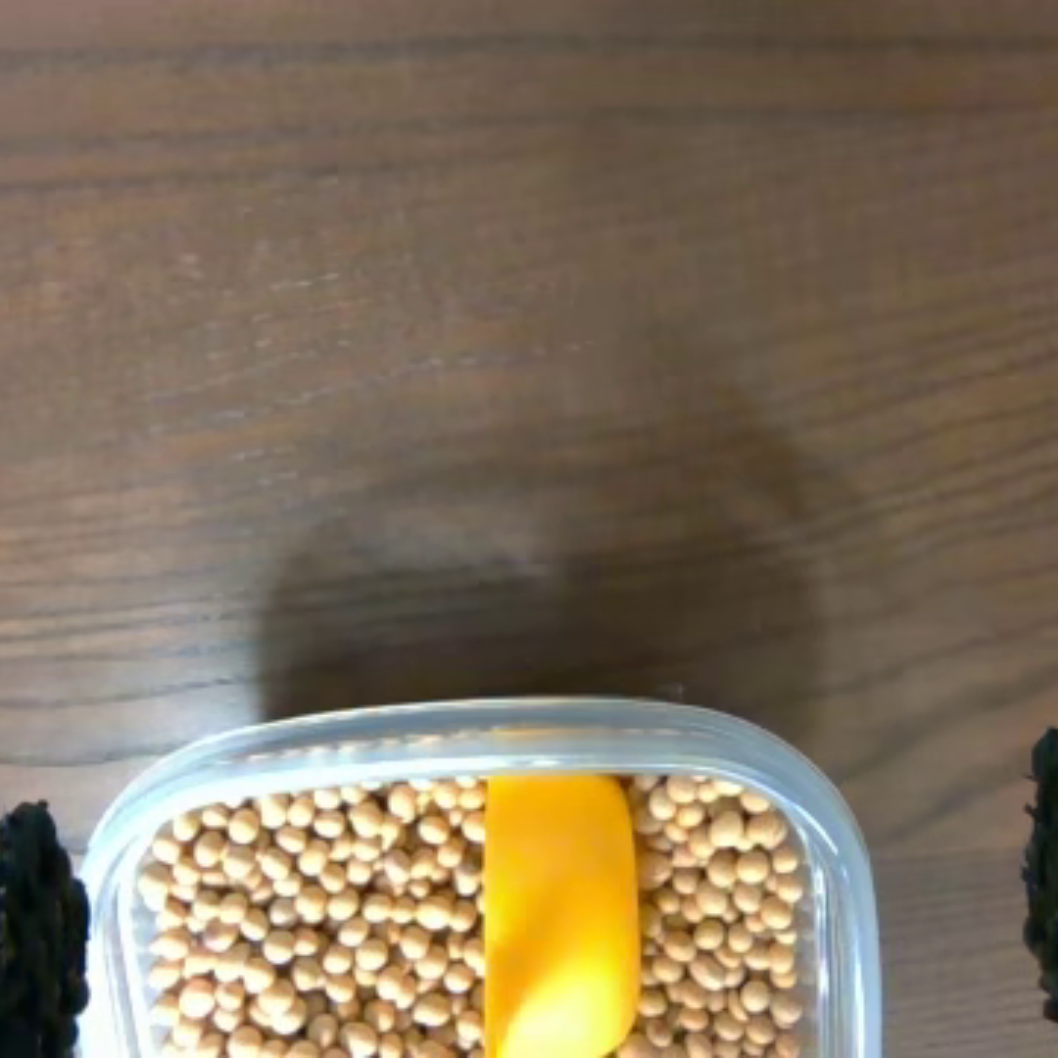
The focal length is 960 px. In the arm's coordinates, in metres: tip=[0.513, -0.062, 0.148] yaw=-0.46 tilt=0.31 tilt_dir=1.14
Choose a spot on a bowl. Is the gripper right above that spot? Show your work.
Bowl: at (504, 736)
Going straight down, the gripper lands at: (527, 590)
Gap right in the picture: about -0.004 m
Gap up in the picture: about -0.017 m
Picture right, in the arm's axes = (cos(yaw), sin(yaw)) = (cos(-0.46), sin(-0.46)) = (0.896, -0.444)
Picture up, in the arm's axes = (-sin(yaw), cos(yaw)) = (0.444, 0.896)
Move = gap right * picture right + gap up * picture up = -0.004 * (0.896, -0.444) + (-0.017) * (0.444, 0.896) = (-0.011, -0.013) m
Goal = tip + move = (0.513, -0.062) + (-0.011, -0.013) = (0.502, -0.075) m
Distance to move = sqrt((-0.011)^2 + (-0.013)^2) = 0.017 m
Lined up (within 0.02 m)? 0.017 < 0.02, so yes
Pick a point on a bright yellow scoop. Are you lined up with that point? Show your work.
Bright yellow scoop: at (562, 853)
Going straight down, the gripper lands at: (527, 590)
Gap right in the picture: about 0.008 m
Gap up in the picture: about -0.041 m
Picture right, in the arm's axes = (cos(yaw), sin(yaw)) = (cos(-0.46), sin(-0.46)) = (0.896, -0.444)
Picture up, in the arm's axes = (-sin(yaw), cos(yaw)) = (0.444, 0.896)
Move = gap right * picture right + gap up * picture up = 0.008 * (0.896, -0.444) + (-0.041) * (0.444, 0.896) = (-0.011, -0.040) m
Goal = tip + move = (0.513, -0.062) + (-0.011, -0.040) = (0.502, -0.102) m
Distance to move = sqrt((-0.011)^2 + (-0.040)^2) = 0.041 m
Lined up (within 0.02 m)? 0.041 >= 0.02, so no
